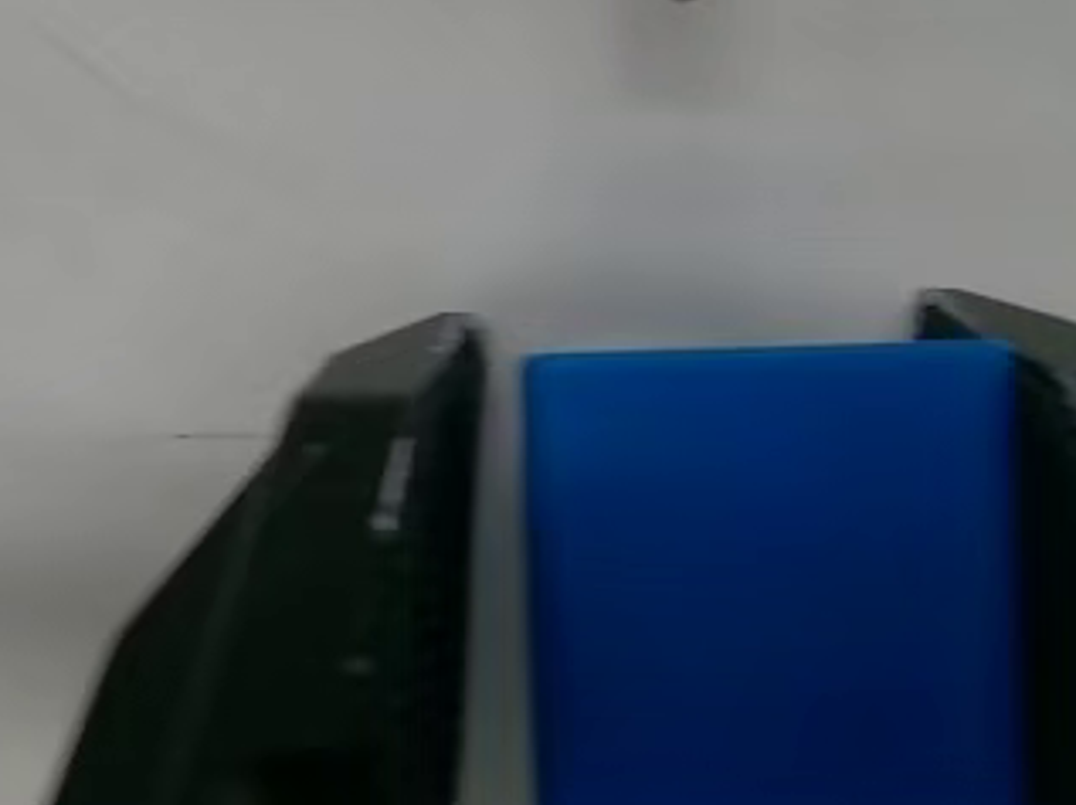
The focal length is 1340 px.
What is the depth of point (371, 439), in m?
0.074
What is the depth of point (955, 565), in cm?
7.9
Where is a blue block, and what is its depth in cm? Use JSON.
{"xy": [772, 606], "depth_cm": 7.8}
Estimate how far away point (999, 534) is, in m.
0.079
